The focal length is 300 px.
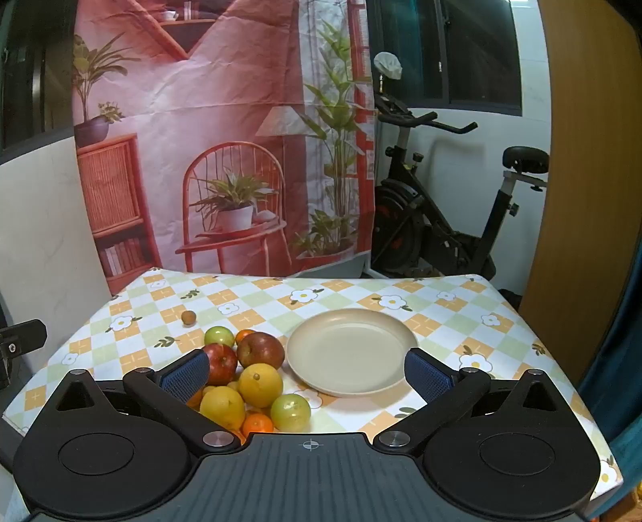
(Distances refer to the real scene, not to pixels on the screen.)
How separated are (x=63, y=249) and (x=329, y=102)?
4.255 feet

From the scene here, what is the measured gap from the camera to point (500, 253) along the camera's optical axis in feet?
4.252

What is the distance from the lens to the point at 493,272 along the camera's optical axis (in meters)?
1.150

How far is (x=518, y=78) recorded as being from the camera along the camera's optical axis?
0.910 metres

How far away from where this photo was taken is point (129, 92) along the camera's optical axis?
68.1 cm

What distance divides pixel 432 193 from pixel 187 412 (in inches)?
68.05

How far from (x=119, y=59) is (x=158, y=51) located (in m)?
0.135

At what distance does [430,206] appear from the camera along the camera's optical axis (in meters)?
1.288

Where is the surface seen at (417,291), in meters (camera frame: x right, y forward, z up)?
(0.234, 0.610, -0.022)

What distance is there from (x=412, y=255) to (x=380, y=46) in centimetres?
143.5

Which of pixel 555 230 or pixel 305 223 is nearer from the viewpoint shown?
pixel 555 230

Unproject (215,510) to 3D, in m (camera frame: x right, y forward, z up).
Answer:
(-0.015, 0.036, -0.037)

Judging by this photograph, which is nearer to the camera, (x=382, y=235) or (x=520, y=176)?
(x=520, y=176)

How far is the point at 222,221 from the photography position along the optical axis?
3.468 feet

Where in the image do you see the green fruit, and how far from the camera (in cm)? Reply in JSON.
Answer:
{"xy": [290, 412], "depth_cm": 31.3}

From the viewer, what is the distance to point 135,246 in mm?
892

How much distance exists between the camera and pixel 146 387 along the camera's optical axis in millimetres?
75

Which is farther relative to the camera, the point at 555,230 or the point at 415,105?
the point at 415,105

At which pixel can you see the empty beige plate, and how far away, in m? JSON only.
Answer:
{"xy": [349, 353], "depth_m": 0.443}
